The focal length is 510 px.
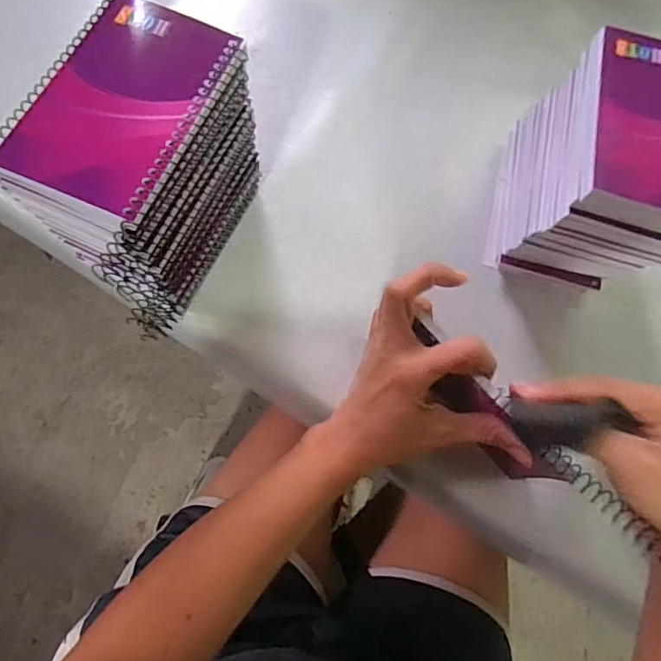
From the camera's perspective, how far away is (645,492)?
0.29 m

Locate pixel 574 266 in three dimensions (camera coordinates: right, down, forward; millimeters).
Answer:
(177, -50, 393)

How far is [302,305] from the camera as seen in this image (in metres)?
0.39

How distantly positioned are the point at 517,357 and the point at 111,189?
31.0 cm

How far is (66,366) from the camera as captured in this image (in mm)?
1101

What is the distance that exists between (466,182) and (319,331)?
0.19 metres

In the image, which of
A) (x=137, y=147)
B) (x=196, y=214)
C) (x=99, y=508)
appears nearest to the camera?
(x=137, y=147)

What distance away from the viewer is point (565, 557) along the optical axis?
0.38 metres

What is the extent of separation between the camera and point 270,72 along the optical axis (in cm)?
44.5

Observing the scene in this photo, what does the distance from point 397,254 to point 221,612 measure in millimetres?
279

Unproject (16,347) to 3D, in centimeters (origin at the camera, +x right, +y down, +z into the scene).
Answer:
(-70.6, 3.3, 108.3)

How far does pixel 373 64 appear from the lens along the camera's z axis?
18.59 inches

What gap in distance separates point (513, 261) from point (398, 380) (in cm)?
16.2

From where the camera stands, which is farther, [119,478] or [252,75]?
[119,478]

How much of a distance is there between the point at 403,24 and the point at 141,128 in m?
0.35

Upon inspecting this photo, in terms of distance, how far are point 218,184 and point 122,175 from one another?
0.307 ft

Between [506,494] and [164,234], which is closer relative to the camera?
[164,234]

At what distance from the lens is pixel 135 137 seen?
0.25 metres

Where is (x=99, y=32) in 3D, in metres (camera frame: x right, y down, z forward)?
(-0.130, -0.168, 0.262)

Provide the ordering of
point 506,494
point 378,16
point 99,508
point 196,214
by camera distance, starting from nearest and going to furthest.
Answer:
1. point 196,214
2. point 506,494
3. point 378,16
4. point 99,508

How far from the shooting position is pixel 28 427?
1.05 metres

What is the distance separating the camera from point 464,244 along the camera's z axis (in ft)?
1.41

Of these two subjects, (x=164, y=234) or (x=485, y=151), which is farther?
(x=485, y=151)
